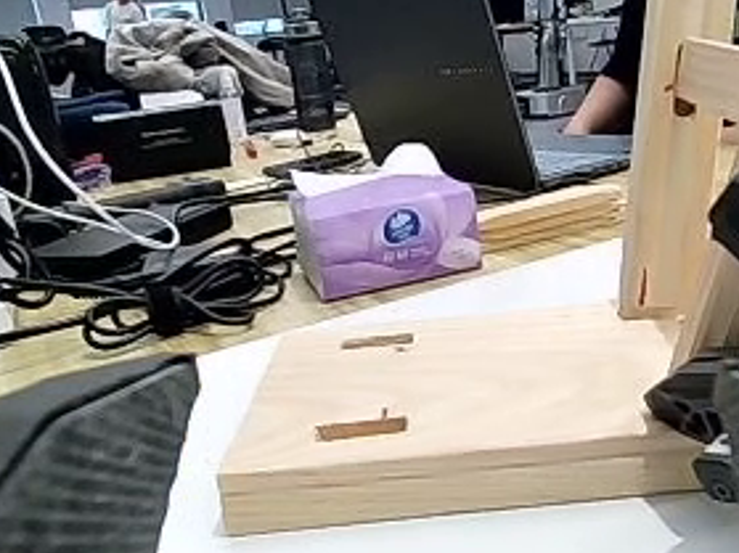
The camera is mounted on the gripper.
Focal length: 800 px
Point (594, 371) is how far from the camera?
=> 33.3 cm.
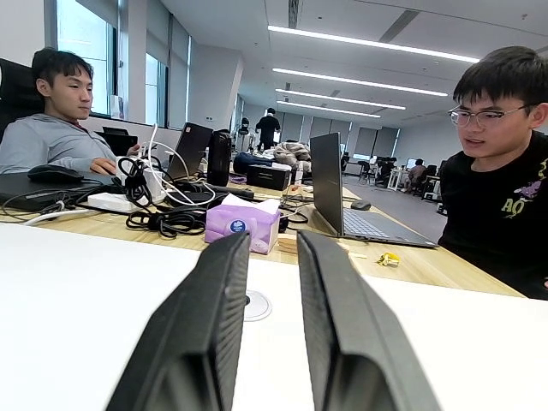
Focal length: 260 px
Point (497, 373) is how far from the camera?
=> 24.6 cm.
